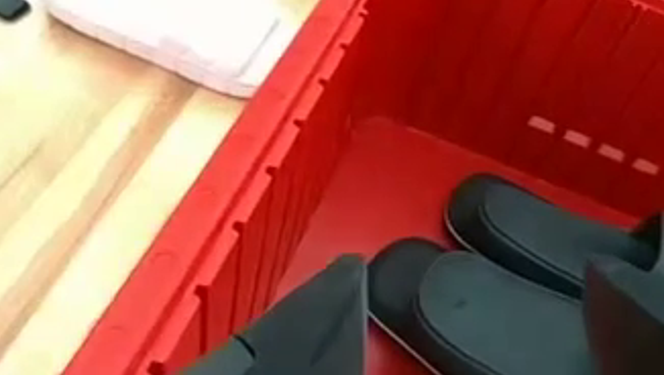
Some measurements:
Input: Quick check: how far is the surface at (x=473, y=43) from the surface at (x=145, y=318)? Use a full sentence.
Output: Going straight from the surface at (x=473, y=43) to the surface at (x=145, y=318) covers 0.355 m.
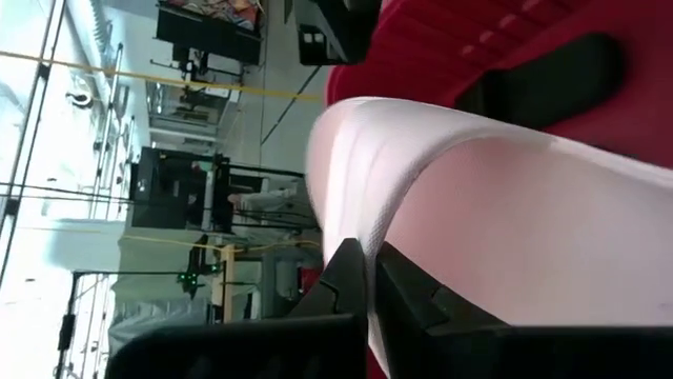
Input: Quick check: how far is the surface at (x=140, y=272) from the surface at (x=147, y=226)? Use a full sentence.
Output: Going straight from the surface at (x=140, y=272) to the surface at (x=147, y=226) covers 1.138 m.
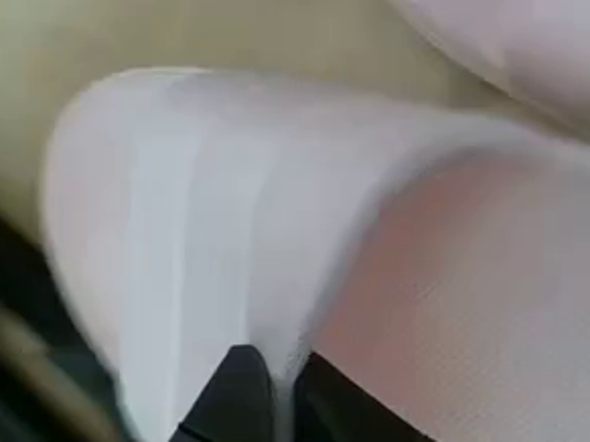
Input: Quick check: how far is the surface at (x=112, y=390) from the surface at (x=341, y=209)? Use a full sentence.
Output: Going straight from the surface at (x=112, y=390) to the surface at (x=341, y=209) covers 0.154 m.
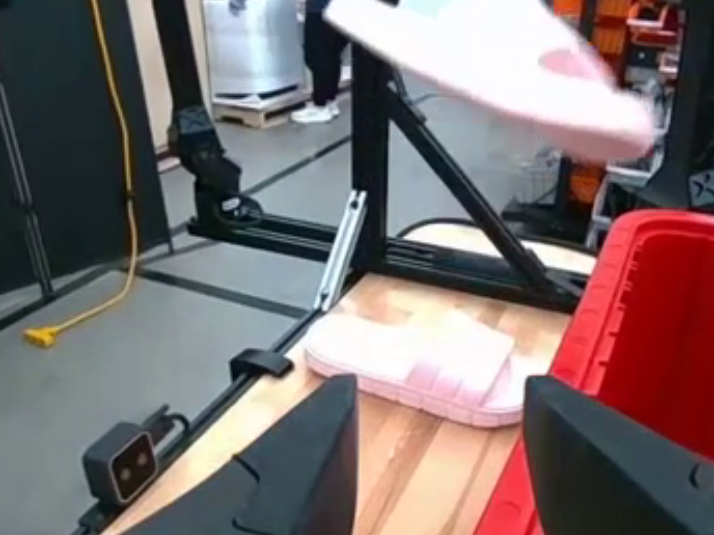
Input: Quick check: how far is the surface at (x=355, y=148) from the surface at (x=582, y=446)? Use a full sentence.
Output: Going straight from the surface at (x=355, y=148) to the surface at (x=582, y=446) covers 0.721 m.
